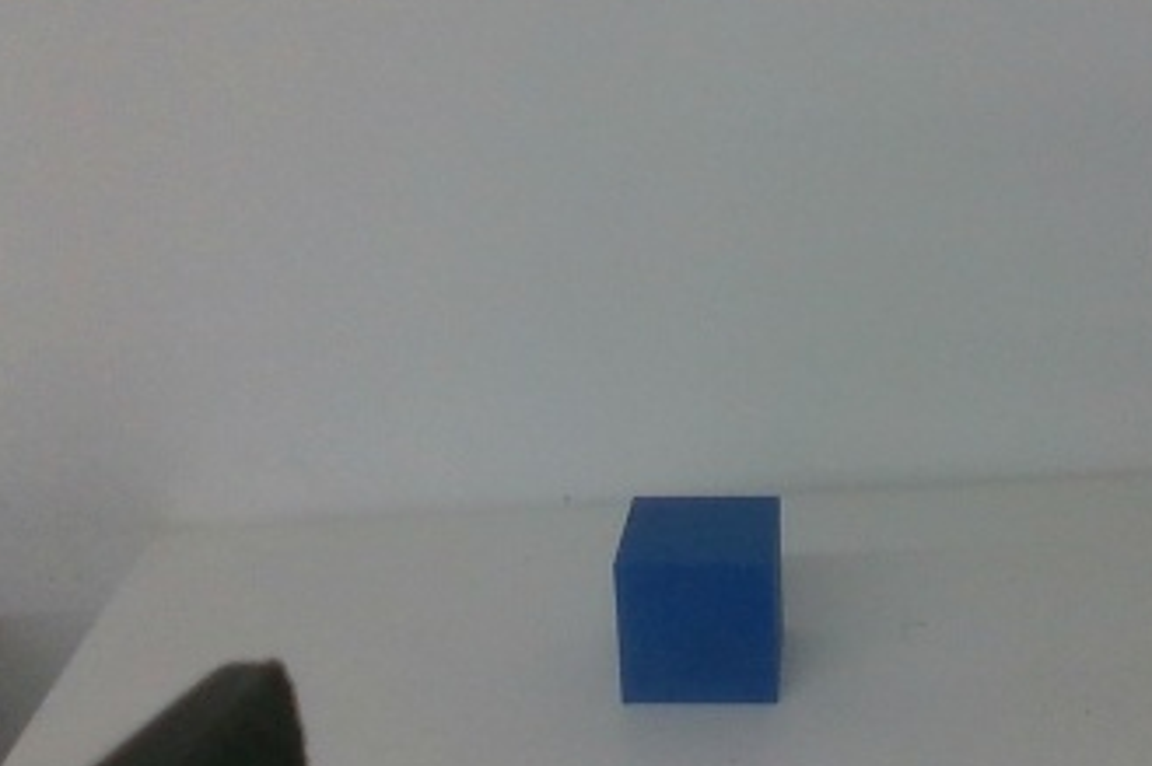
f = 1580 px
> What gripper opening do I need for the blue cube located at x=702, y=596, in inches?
approximately 2.0 in
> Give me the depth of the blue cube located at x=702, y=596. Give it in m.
approximately 0.501 m
